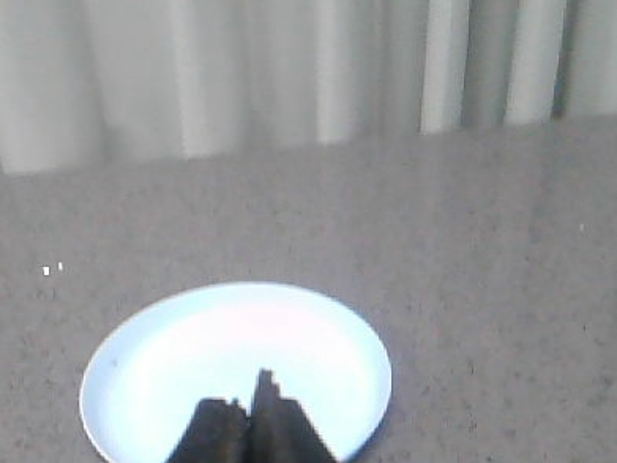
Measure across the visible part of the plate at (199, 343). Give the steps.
Real size ≈ 18.5 cm
Edges: (81, 394), (388, 360)
Apparent size = √((388 - 81)² + (394 - 360)²) = 309 px
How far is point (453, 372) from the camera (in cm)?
47.8
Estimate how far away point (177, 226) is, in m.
0.649
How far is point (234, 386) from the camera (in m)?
0.483
